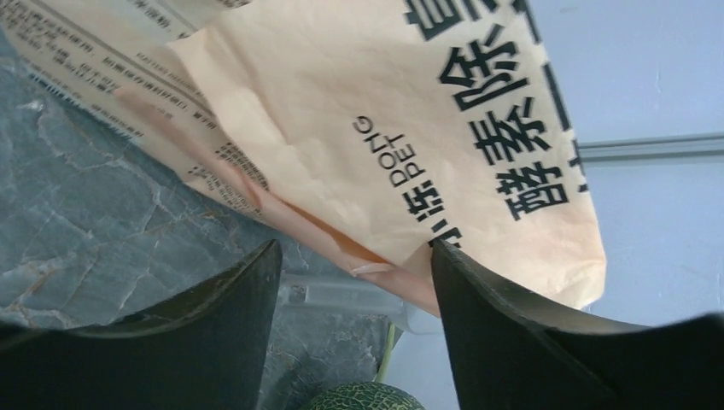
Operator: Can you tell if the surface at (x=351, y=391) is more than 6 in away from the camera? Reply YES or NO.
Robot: YES
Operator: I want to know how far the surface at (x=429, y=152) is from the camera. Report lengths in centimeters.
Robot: 12.5 cm
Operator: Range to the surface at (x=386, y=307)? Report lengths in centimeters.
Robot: 29.6 cm
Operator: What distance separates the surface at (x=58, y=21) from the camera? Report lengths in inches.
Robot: 4.6 in
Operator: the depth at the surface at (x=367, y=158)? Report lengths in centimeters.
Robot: 12.3 cm
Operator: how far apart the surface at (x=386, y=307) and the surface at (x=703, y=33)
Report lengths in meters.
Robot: 0.503 m
